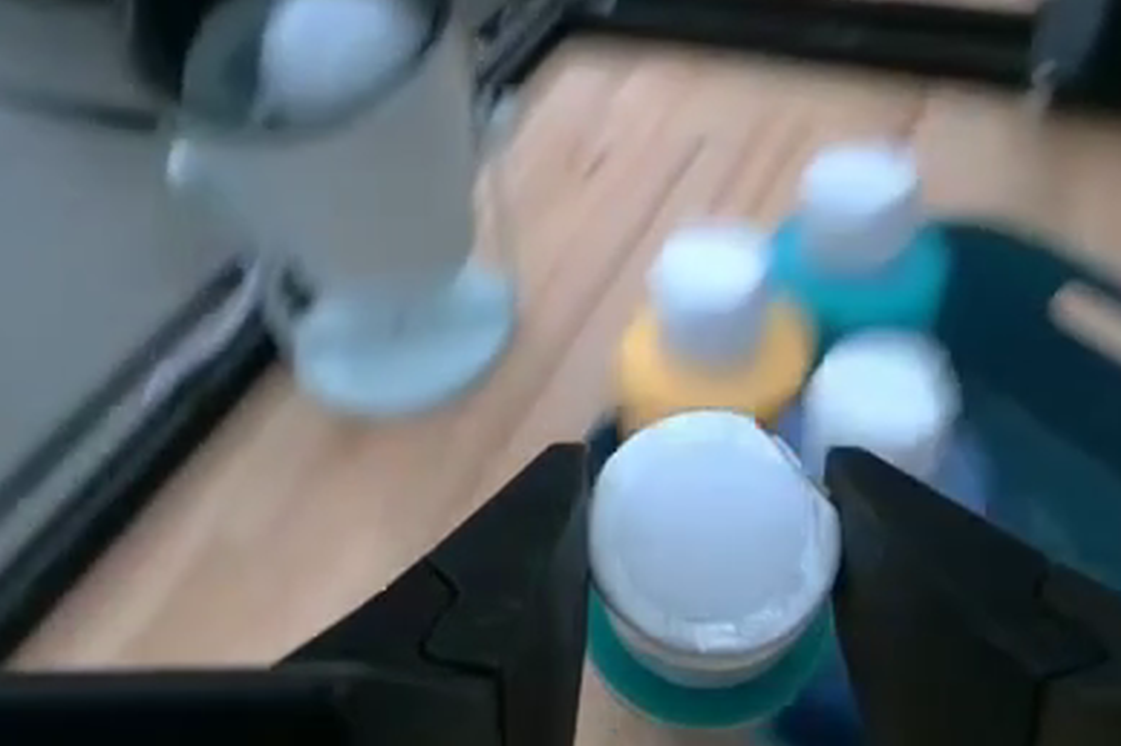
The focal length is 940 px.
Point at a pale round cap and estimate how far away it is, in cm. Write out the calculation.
Pixel: (716, 528)
Edge pixels: (630, 437), (786, 645)
Size in pixels = √((786 − 630)² + (645 − 437)²) = 260 px
Real size ≈ 2.7 cm
Depth = focal length × real size ÷ size in pixels = 940 × 2.7 ÷ 260 = 9.8 cm
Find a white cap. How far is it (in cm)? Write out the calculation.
Pixel: (710, 277)
Edge pixels: (649, 293), (770, 293)
Size in pixels = 770 − 649 = 121 px
Real size ≈ 2.9 cm
Depth = focal length × real size ÷ size in pixels = 940 × 2.9 ÷ 121 = 22.5 cm
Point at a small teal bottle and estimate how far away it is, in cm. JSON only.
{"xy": [857, 249], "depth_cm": 23.4}
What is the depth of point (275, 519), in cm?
38.2
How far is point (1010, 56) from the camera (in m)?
0.56
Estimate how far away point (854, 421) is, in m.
0.21
